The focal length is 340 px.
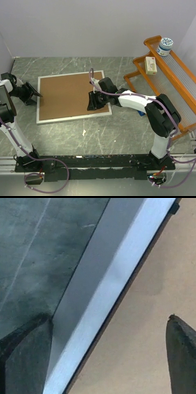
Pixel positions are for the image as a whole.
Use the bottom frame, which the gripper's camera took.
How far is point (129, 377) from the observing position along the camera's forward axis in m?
0.226

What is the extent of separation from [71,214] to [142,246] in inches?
1.29

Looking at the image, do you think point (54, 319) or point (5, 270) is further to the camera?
point (54, 319)

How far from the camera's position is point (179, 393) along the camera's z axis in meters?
0.112

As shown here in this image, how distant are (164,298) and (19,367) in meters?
0.100

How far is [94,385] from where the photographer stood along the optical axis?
0.202 metres

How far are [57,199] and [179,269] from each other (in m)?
0.080

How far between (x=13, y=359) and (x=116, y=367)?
0.375ft

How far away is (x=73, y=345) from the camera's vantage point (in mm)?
155

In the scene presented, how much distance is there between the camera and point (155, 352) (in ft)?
0.742

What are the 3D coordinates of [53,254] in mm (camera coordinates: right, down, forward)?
(-17, -15, 129)

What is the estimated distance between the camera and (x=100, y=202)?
123 millimetres

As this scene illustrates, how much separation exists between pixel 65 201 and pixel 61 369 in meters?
0.084

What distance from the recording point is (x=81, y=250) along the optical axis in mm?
136

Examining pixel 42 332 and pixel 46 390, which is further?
pixel 46 390

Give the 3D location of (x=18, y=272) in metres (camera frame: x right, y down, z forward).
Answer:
(-0.029, -0.009, 0.125)

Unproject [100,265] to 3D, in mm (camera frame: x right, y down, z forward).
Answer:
(1, -12, 133)

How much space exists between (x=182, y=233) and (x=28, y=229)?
69mm

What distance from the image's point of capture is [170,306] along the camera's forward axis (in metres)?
0.191

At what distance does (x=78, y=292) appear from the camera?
0.465ft
